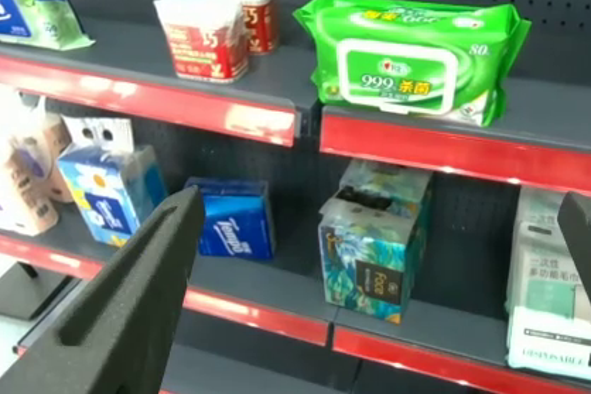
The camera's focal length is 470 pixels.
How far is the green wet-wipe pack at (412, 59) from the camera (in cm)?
44.1
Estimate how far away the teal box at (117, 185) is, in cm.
77.8
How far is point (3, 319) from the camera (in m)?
1.25
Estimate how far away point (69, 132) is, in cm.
84.2
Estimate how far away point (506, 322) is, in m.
0.75
